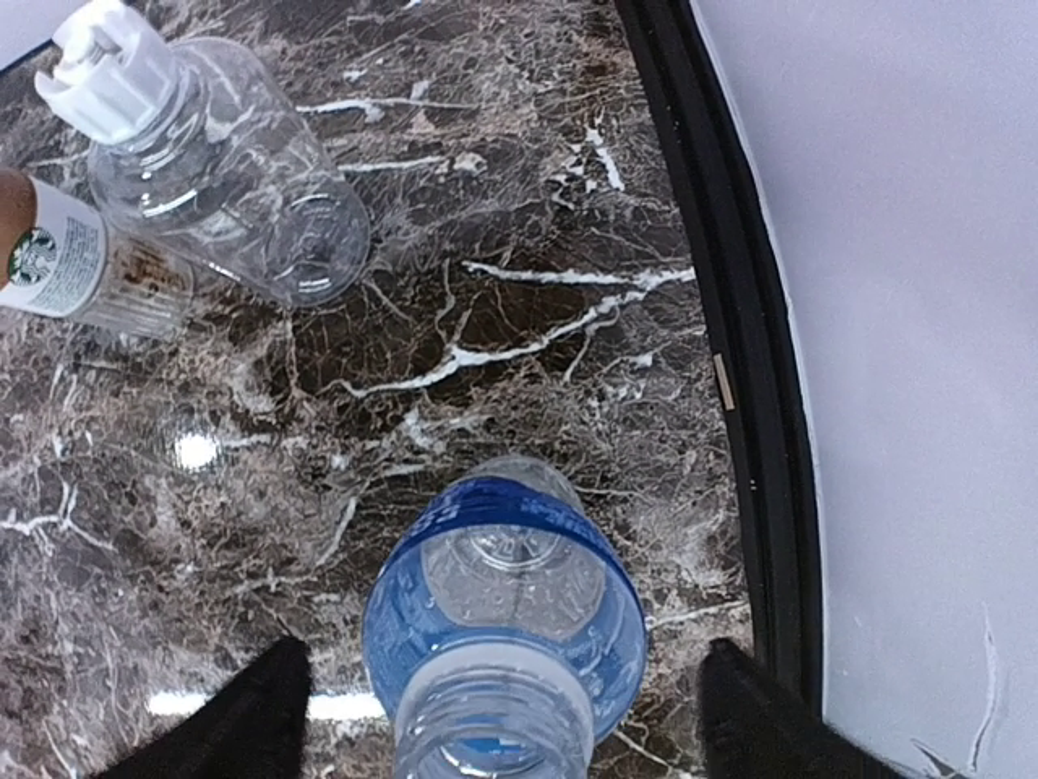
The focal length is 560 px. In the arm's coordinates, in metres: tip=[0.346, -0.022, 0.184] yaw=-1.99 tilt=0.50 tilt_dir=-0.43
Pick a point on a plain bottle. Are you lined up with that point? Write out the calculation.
Plain bottle: pixel (70, 266)
Going straight down, the gripper lands at: (505, 661)
Error right in the image ≈ -0.173 m
Error up in the image ≈ 0.107 m
Image right, in the arm's axes = (cos(yaw), sin(yaw)) = (cos(-1.99), sin(-1.99)) = (-0.407, -0.913)
Image up, in the arm's axes = (-sin(yaw), cos(yaw)) = (0.913, -0.407)
Move = error right × image right + error up × image up = -0.173 × (-0.407, -0.913) + 0.107 × (0.913, -0.407) = (0.168, 0.114) m
Target = tip + move = (0.346, -0.022) + (0.168, 0.114) = (0.514, 0.092) m
Length of the move = √(0.168² + 0.114²) = 0.203 m
Lined up (within 0.02 m)? 0.203 ≥ 0.02, so no
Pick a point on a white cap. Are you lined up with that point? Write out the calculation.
White cap: pixel (114, 81)
Going straight down, the gripper lands at: (505, 661)
Error right in the image ≈ -0.091 m
Error up in the image ≈ 0.126 m
Image right, in the arm's axes = (cos(yaw), sin(yaw)) = (cos(-1.99), sin(-1.99)) = (-0.407, -0.913)
Image up, in the arm's axes = (-sin(yaw), cos(yaw)) = (0.913, -0.407)
Move = error right × image right + error up × image up = -0.091 × (-0.407, -0.913) + 0.126 × (0.913, -0.407) = (0.152, 0.032) m
Target = tip + move = (0.346, -0.022) + (0.152, 0.032) = (0.498, 0.010) m
Length of the move = √(0.152² + 0.032²) = 0.155 m
Lined up (within 0.02 m)? 0.155 ≥ 0.02, so no
